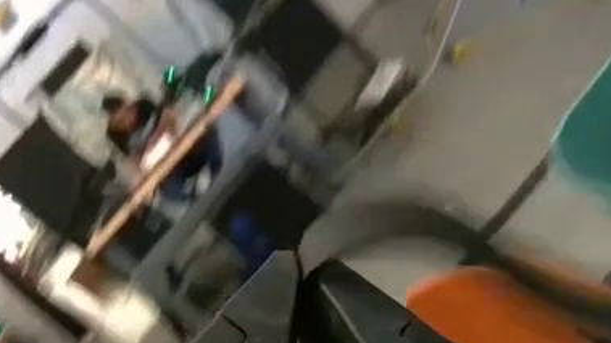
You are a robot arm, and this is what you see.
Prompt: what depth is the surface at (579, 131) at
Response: Approx. 0.28m

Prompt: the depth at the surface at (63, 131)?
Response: Approx. 2.93m

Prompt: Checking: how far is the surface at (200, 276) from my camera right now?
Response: Approx. 3.02m

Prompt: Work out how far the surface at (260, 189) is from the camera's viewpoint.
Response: Approx. 2.64m

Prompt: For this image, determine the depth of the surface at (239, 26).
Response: Approx. 3.24m

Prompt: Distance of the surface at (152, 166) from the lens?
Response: Approx. 2.93m

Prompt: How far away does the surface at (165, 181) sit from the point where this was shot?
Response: Approx. 2.85m

